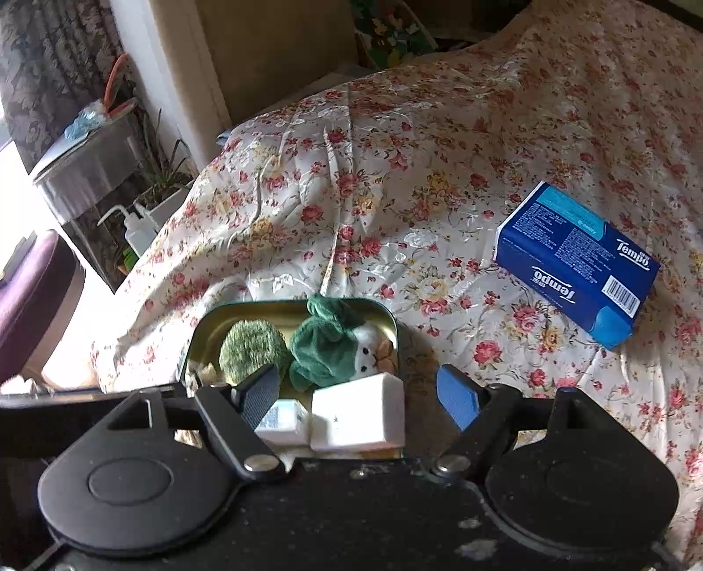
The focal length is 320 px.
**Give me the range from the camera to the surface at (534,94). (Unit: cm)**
44.2 cm.

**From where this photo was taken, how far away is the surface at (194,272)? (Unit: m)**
0.358 m.

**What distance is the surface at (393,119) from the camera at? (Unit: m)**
0.372 m.

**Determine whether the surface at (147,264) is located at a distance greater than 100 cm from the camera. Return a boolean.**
False

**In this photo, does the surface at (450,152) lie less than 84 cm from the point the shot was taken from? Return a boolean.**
True

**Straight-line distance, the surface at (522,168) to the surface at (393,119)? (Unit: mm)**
188 mm.

